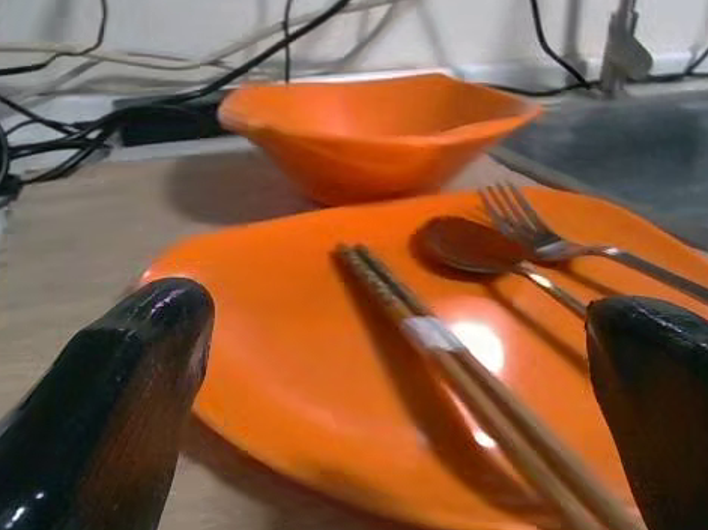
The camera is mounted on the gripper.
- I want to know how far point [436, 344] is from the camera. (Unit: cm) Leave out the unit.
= 18.9
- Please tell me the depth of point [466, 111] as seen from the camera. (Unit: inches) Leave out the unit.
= 16.4
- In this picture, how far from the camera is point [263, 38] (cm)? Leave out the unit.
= 57.0
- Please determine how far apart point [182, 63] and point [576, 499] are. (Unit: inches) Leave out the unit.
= 20.3
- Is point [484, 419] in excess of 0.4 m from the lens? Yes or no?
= No.
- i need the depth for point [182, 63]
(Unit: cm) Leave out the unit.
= 54.6
